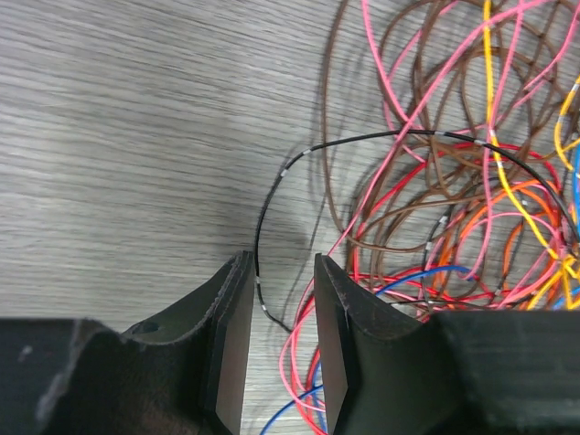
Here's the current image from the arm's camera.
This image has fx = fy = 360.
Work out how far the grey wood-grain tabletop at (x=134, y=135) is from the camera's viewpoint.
129 mm.
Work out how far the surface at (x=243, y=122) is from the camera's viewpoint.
137 mm.
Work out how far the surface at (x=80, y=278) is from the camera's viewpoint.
138 mm.
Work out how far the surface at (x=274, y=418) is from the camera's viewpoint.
172 mm.
